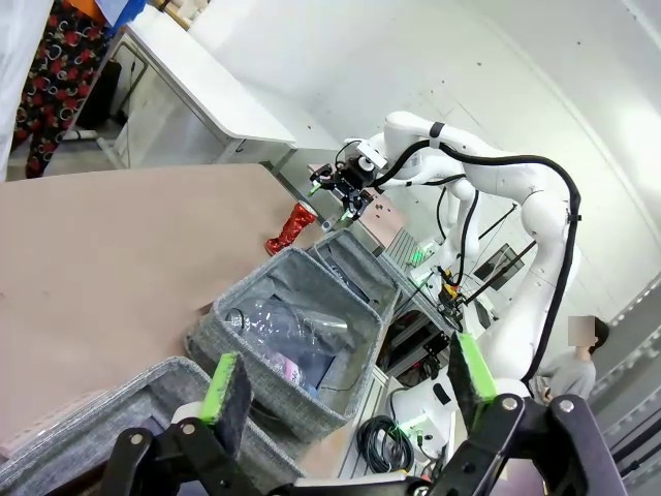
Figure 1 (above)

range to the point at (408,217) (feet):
10
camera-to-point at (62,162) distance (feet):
5
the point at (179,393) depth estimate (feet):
1
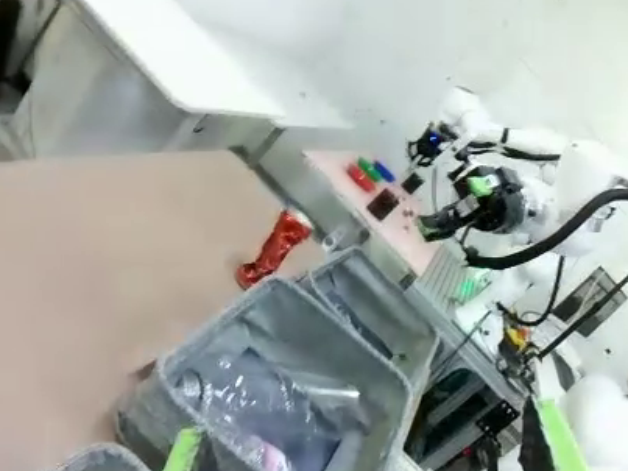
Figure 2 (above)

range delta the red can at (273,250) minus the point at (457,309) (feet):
-4
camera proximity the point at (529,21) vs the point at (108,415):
point at (108,415)
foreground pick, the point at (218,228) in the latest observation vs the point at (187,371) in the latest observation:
point at (187,371) in the latest observation
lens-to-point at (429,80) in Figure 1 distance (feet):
10
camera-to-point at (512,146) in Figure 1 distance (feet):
10
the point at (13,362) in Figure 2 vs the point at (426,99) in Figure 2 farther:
point at (426,99) in Figure 2
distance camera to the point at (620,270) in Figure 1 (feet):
9
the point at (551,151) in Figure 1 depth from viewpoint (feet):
9
